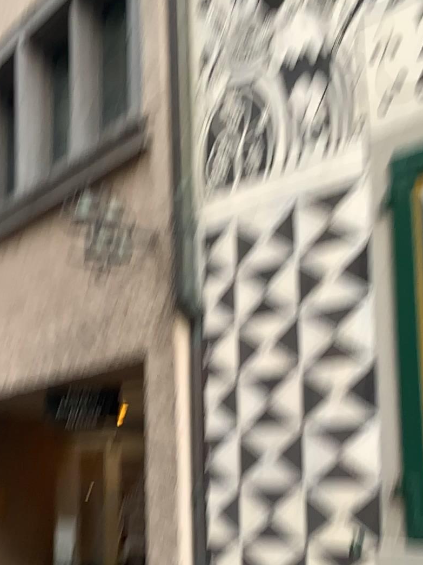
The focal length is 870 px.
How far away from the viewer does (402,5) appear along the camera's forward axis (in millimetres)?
3833

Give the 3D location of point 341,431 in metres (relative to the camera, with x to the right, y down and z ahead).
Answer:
(0.56, 0.64, 3.73)

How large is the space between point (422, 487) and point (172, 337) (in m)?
1.65

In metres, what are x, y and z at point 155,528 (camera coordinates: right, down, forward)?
(-0.30, 1.30, 4.50)

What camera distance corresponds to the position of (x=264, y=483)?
3.98 m

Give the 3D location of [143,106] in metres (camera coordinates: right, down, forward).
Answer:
(-0.39, -0.99, 5.01)

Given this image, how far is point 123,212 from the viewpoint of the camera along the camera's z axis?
499 centimetres

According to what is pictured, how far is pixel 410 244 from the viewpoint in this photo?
358cm

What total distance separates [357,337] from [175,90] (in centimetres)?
190

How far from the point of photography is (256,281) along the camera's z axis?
4.21 meters

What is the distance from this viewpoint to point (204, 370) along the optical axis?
14.4ft

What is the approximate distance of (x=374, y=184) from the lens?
3824 mm

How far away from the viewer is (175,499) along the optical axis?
438 cm

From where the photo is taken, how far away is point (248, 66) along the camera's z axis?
448 centimetres
